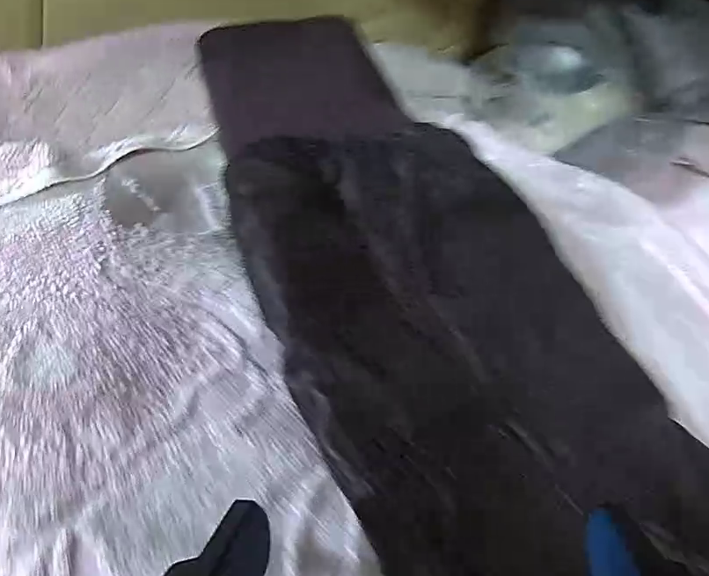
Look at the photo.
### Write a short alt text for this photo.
Dark garment laid out before a gripper

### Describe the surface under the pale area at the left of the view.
A fuzzy, pale pinkish blanket or towel

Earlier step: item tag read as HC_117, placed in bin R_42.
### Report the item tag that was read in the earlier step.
The item tag was read as HC_117.

### Compared to pixel 393,362, how much farther from the lens is the ribbed cuff at 297,71? A rough figure will do.
5 centimeters.

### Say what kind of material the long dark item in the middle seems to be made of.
Soft fabric

